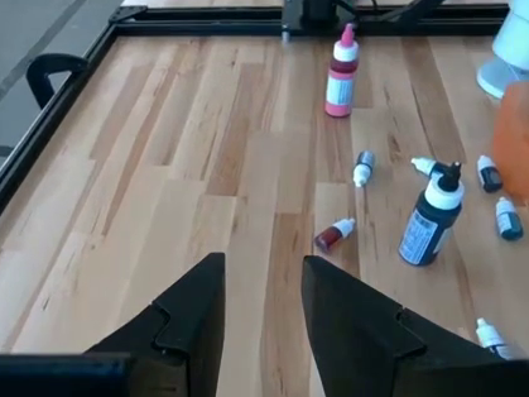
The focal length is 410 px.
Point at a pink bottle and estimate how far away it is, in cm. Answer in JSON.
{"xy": [345, 56], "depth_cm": 48.0}
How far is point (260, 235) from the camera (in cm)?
42.6
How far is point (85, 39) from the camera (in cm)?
246.3
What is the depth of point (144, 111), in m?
0.584
